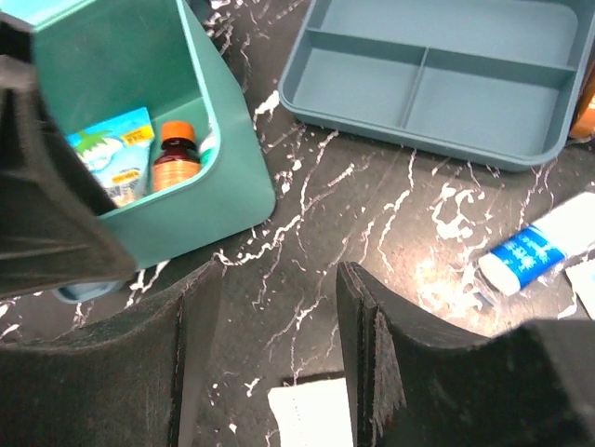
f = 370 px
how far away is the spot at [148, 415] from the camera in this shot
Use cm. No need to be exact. 7
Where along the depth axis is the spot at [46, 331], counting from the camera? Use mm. 344
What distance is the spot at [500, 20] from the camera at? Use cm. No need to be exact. 30
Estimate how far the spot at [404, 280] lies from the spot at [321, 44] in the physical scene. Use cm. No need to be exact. 22
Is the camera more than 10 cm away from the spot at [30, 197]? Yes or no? Yes
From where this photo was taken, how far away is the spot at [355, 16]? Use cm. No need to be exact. 33
